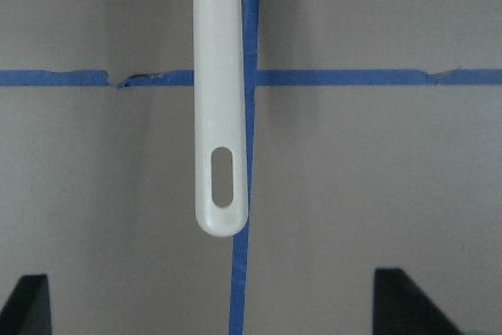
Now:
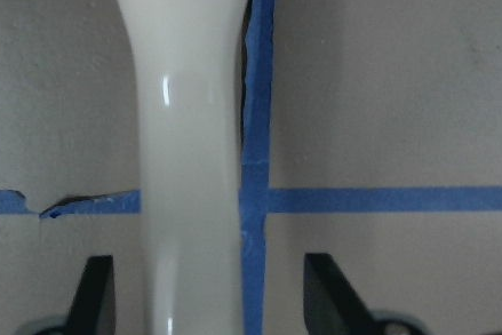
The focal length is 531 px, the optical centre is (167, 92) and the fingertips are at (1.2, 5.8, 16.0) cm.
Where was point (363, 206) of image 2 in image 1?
[312, 81]
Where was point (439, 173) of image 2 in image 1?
[358, 60]
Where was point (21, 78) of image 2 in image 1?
out of view
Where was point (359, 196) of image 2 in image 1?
[310, 75]
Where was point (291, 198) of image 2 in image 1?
[269, 76]
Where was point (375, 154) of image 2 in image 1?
[319, 48]
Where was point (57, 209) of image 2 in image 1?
[128, 82]
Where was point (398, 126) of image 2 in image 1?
[333, 31]
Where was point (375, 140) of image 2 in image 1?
[319, 39]
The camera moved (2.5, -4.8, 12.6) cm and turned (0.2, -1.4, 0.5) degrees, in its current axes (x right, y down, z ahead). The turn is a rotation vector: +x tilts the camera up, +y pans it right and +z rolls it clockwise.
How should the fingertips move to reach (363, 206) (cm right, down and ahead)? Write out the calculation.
In image 1: (312, 81)
Lens distortion: small
Without the rotation = (312, 81) rotated by (-0.2, 1.4, -0.5) degrees = (326, 81)
Disparity in y = 81 − 206 = -125 px
Pixels from centre = 81 − 92 = -11 px
Depth = (focal length × move down − pixels from centre × move ahead) / disparity = (531 × (-4.8) − (-11) × 12.6) / (-125) = (-2548.8 − (-138.6)) / (-125) = -2410.2 / (-125) = 19.3 cm
Right of the camera = (x − centre x) × depth / focal length = (363 − 167) × 19.3 / 531 = 7.1 cm
Down from the camera = (y − centre y) × depth / focal length = (206 − 92) × 19.3 / 531 = 4.1 cm
Offset = (right, down, depth) − fingertips = (7.1, 4.1, 19.3) − (1.2, 5.8, 16.0) = (5.9, -1.7, 3.3) cm
Between the fingers? no
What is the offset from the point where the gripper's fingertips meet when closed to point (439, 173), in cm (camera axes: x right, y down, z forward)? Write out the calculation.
In image 1: (358, 60)
Lens distortion: small
Without the rotation = (358, 60) rotated by (-0.2, 1.4, -0.5) degrees = (372, 60)
Disparity in y = 60 − 173 = -113 px
Pixels from centre = 60 − 92 = -32 px
Depth = (focal length × move down − pixels from centre × move ahead) / disparity = (531 × (-4.8) − (-32) × 12.6) / (-113) = (-2548.8 − (-403.2)) / (-113) = -2145.6 / (-113) = 19.0 cm
Right of the camera = (x − centre x) × depth / focal length = (439 − 167) × 19.0 / 531 = 9.7 cm
Down from the camera = (y − centre y) × depth / focal length = (173 − 92) × 19.0 / 531 = 2.9 cm
Offset = (right, down, depth) − fingertips = (9.7, 2.9, 19.0) − (1.2, 5.8, 16.0) = (8.5, -2.9, 3.0) cm
Between the fingers? no
